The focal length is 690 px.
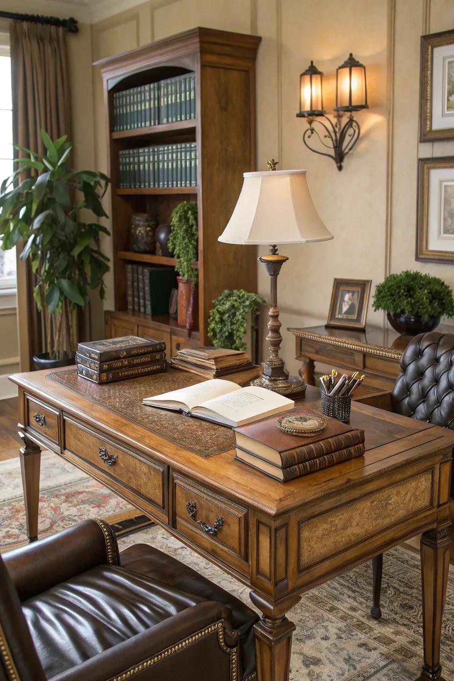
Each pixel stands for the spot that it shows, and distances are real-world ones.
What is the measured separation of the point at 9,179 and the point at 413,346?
3.44 metres

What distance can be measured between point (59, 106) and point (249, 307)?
2517 millimetres

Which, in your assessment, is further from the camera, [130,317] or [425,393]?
[130,317]

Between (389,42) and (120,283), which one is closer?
(389,42)

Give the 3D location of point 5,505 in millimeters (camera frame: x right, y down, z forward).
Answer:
(-1077, 803, 3339)

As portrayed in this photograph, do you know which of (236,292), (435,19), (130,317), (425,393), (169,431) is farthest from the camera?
(130,317)

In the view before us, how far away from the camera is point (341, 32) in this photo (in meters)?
3.56

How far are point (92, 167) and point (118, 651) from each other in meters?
4.93

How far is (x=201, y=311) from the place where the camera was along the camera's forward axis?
410 centimetres

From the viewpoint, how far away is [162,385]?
2361 mm

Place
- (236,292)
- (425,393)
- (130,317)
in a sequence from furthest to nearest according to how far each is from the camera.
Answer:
1. (130,317)
2. (236,292)
3. (425,393)

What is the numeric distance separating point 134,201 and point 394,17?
96.5 inches

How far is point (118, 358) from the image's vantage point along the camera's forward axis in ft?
8.03

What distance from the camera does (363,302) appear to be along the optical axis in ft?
11.2

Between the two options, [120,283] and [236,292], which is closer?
[236,292]

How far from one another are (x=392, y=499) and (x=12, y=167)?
450 centimetres

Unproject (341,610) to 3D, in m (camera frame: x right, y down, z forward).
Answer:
(0.40, 0.95, 2.42)

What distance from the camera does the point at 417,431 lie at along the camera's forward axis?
1913 millimetres

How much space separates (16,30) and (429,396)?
423cm

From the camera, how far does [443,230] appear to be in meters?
3.20

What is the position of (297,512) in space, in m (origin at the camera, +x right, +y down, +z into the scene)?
(0.15, 0.38, 1.50)

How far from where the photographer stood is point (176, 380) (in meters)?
2.43

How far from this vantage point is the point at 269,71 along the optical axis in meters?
4.02
